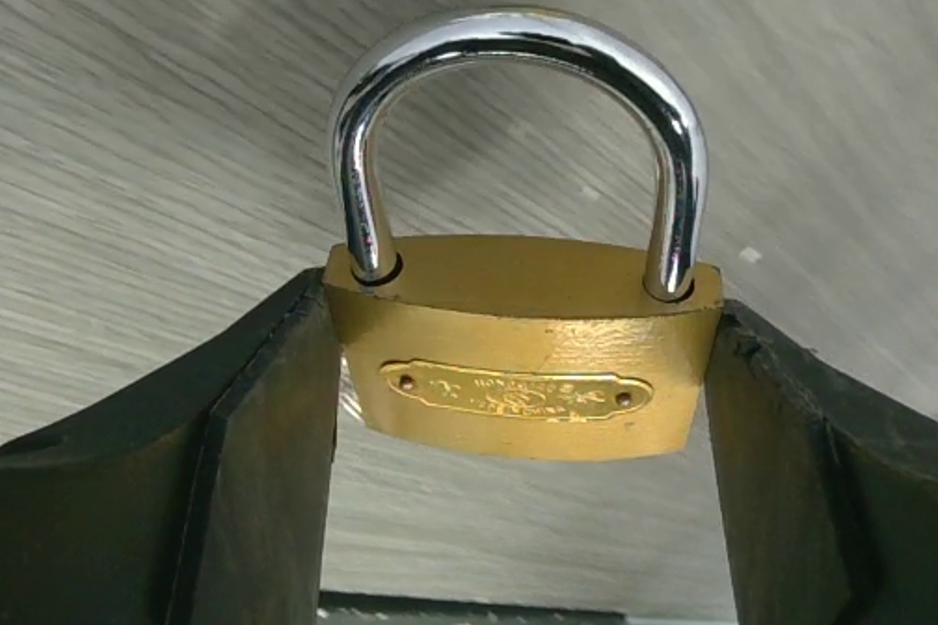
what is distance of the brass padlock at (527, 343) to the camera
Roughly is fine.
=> Its depth is about 13 cm.
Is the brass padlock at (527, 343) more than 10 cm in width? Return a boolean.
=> False
